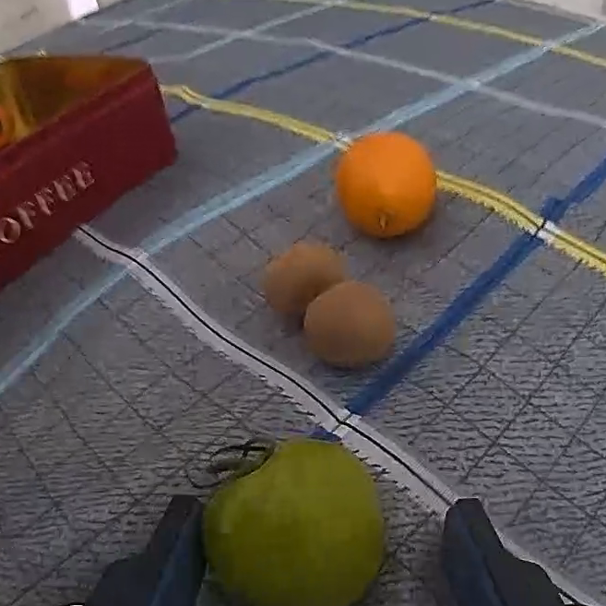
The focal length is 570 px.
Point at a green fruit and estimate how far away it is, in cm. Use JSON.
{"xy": [292, 533], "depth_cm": 10.2}
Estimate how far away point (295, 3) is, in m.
0.46
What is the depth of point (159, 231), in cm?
21.8
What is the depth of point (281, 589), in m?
0.10
